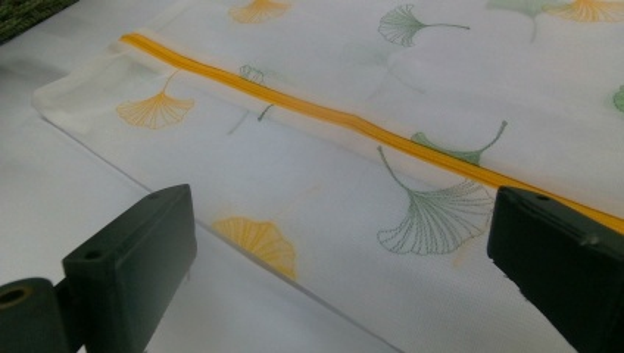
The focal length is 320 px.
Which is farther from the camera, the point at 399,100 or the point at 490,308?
the point at 399,100

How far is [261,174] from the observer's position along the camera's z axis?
0.17 m

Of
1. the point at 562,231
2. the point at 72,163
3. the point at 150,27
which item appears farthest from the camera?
the point at 150,27

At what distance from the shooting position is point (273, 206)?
15.9 cm

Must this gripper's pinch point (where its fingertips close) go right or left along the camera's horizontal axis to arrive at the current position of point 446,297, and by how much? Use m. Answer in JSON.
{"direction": "right", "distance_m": 0.045}

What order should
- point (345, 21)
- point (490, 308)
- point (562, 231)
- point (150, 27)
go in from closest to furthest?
point (562, 231) → point (490, 308) → point (345, 21) → point (150, 27)

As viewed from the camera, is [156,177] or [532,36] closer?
[156,177]

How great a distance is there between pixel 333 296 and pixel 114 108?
0.19 m

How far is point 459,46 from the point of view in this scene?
0.684 feet

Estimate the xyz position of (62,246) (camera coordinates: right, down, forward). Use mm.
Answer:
(-127, 35, 162)

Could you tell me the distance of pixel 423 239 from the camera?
14.1 centimetres

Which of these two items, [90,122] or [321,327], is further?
[90,122]

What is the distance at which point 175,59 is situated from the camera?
0.779 ft

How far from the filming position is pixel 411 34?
22.1 cm

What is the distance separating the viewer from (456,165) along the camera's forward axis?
0.16 metres

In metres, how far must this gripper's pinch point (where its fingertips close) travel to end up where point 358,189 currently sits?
0.05

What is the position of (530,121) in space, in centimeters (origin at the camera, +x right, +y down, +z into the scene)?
(11.7, -3.0, 16.9)

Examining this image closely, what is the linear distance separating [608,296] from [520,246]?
0.02 m

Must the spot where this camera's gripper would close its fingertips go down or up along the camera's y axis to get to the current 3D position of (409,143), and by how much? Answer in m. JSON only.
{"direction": "up", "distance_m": 0.026}

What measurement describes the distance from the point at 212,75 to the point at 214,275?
0.462 ft

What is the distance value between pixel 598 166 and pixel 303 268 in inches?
5.77

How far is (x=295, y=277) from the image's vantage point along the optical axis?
13.9 centimetres

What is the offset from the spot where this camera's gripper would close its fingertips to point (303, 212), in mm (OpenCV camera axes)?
(-12, 9, 43)

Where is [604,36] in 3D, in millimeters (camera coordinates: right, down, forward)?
(182, -88, 198)

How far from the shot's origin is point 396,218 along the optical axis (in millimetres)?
148

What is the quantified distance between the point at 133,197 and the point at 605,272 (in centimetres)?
19.1
